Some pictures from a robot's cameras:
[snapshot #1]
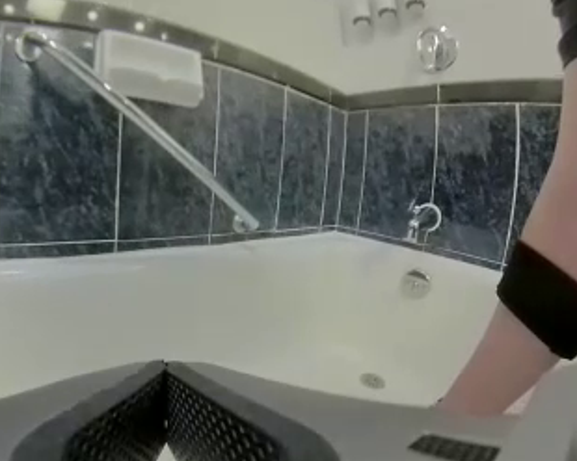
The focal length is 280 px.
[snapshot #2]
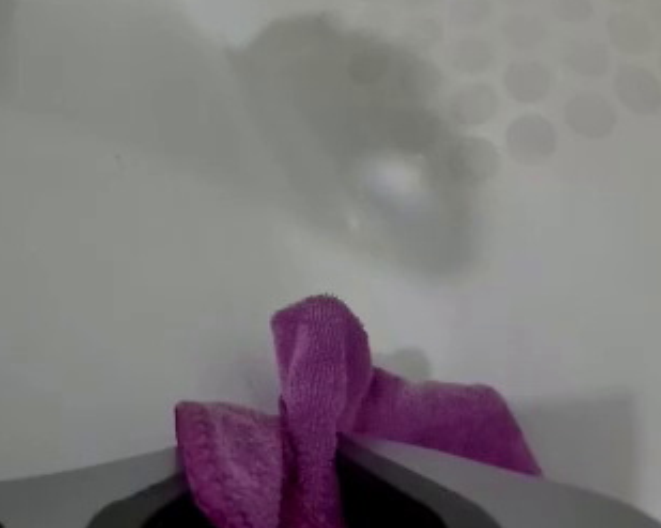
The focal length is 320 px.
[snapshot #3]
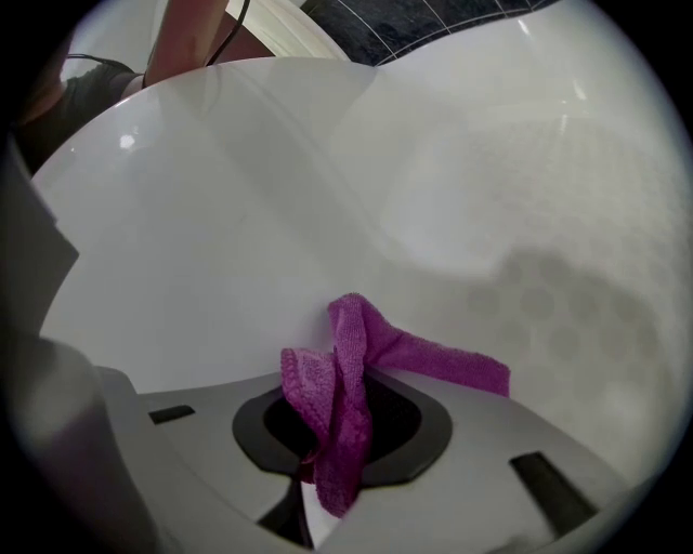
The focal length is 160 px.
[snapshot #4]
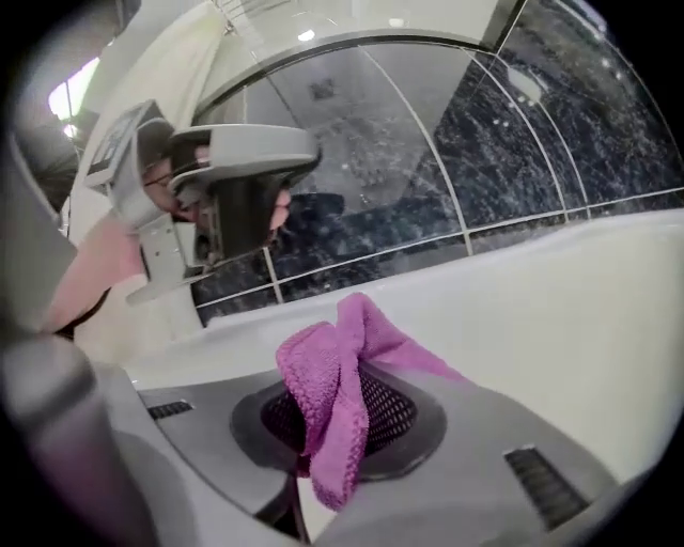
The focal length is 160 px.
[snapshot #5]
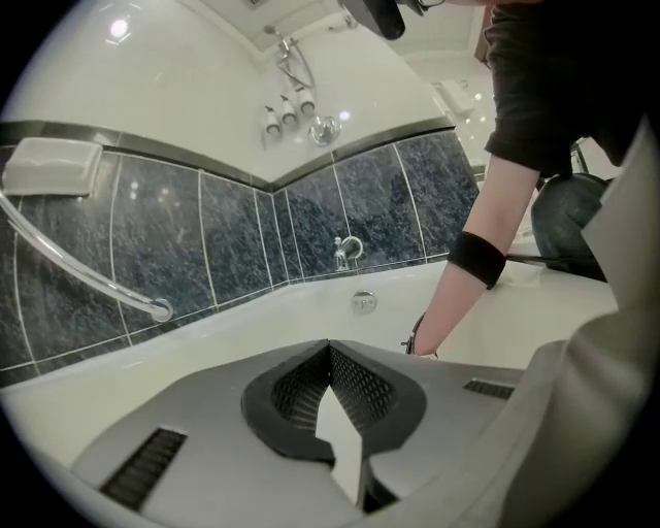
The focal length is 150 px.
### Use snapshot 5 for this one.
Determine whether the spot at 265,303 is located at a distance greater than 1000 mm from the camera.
No

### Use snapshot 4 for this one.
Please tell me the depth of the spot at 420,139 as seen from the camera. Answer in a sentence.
It's 138 mm away.

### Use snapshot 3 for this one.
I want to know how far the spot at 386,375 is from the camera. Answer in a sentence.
That's 82 mm.

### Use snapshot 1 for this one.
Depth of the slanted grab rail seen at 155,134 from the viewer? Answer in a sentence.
The slanted grab rail seen at 155,134 sits about 419 mm away.

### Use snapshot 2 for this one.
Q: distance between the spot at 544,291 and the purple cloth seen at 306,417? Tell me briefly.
roughly 127 mm

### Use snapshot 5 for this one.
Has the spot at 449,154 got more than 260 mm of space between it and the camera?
Yes

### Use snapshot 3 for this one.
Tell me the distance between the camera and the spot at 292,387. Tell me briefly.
67 mm, roughly.

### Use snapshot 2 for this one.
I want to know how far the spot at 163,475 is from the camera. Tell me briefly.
65 mm.

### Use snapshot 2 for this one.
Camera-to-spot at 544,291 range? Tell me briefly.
Close to 144 mm.

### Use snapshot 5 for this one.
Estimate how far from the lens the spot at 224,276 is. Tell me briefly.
Roughly 402 mm.

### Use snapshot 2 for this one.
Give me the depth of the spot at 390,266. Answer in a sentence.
That's 173 mm.

